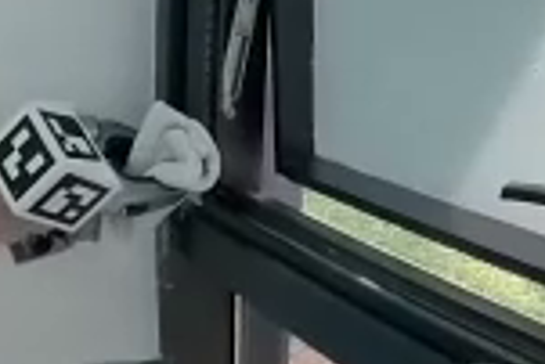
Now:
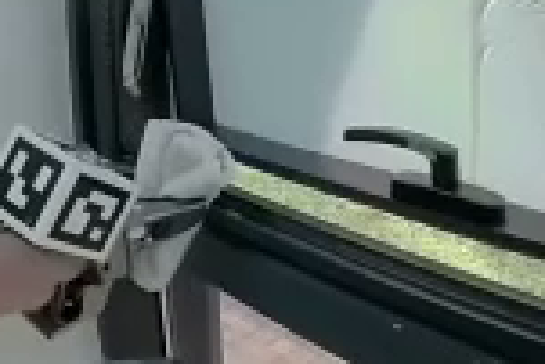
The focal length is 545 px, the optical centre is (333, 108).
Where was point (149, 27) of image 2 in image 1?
[252, 38]
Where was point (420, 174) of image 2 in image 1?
out of view
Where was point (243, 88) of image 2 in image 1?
[357, 117]
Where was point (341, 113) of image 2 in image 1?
[493, 164]
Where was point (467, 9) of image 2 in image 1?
out of view
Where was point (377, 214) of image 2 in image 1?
[536, 289]
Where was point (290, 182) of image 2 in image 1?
[418, 236]
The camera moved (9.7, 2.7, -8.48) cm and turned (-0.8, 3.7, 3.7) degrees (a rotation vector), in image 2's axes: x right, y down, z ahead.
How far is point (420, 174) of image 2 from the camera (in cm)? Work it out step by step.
In image 1: out of view, so can't triangulate
Estimated depth ≈ 48.4 cm
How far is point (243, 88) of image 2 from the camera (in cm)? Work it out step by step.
In image 1: (357, 117)
Lens distortion: small
With the camera's turn undone = (357, 117) rotated by (0.8, -3.7, -3.7) degrees = (322, 109)
Disparity in x = 322 - 243 = 79 px
Pixels from centre = 322 - 333 = -11 px
Depth = (focal length * move right - pixels from centre * move ahead) / disparity = (545 * 9.7 - (-11) * (-8.48)) / 79 = (5286.5 - 93.28) / 79 = 5193.22 / 79 = 65.7 cm
